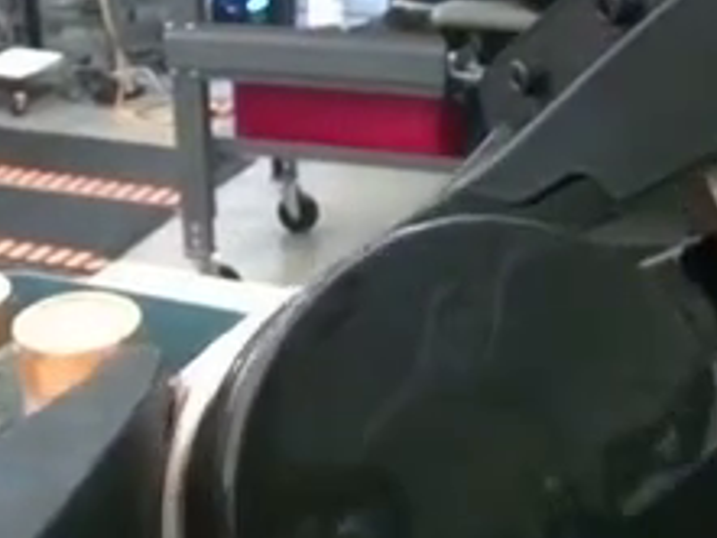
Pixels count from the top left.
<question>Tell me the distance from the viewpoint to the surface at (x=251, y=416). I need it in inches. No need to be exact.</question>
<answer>3 inches, roughly.</answer>
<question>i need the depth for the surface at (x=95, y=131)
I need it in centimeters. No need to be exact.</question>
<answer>Roughly 380 centimeters.</answer>
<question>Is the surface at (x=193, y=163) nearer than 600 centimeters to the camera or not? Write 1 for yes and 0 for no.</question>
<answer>1</answer>
